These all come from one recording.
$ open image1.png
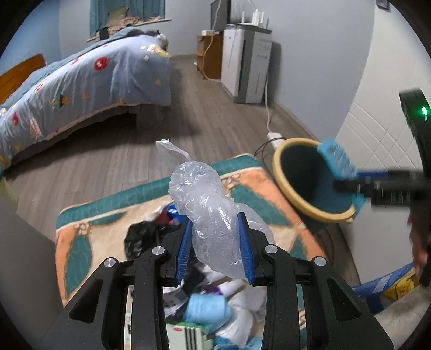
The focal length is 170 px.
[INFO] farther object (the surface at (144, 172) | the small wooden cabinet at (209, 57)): The small wooden cabinet at (209, 57)
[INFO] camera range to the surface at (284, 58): 0.823 meters
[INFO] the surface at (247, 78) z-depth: 0.999 meters
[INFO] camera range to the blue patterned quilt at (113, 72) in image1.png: 0.562 meters
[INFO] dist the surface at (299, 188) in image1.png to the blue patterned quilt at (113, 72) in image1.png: 0.954 meters
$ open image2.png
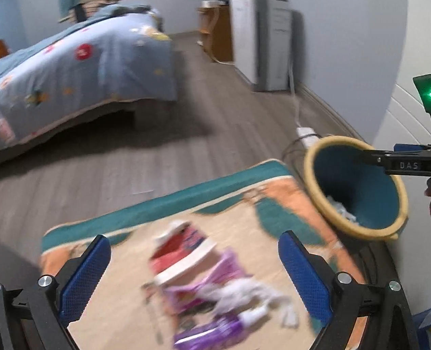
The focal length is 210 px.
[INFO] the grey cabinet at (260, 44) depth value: 0.964 meters
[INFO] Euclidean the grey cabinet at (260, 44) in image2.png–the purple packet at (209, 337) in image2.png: 1.213 meters
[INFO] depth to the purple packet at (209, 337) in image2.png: 0.202 meters
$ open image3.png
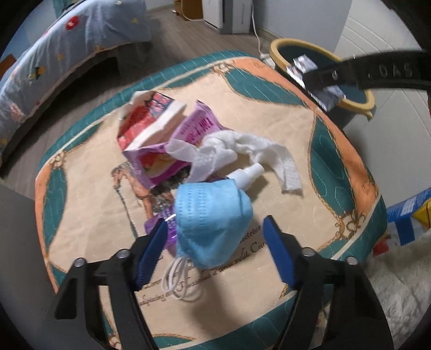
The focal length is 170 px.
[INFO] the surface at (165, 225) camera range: 0.103 meters
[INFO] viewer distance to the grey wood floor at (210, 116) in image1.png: 0.995 meters
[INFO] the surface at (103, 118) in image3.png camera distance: 0.210 meters
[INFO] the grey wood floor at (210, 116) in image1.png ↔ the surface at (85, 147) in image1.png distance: 0.817 meters
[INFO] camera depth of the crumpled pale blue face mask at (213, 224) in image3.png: 0.109 meters
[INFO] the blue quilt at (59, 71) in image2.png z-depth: 0.624 meters
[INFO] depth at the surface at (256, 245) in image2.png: 0.309 meters
